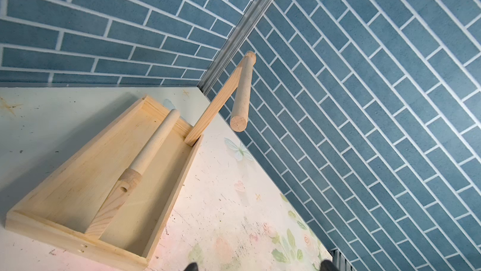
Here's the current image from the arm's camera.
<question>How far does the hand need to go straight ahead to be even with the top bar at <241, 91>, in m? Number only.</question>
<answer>0.188</answer>
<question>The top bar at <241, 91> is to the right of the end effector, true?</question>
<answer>no</answer>
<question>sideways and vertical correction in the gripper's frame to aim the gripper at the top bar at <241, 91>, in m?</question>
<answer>0.023 left and 0.036 up</answer>
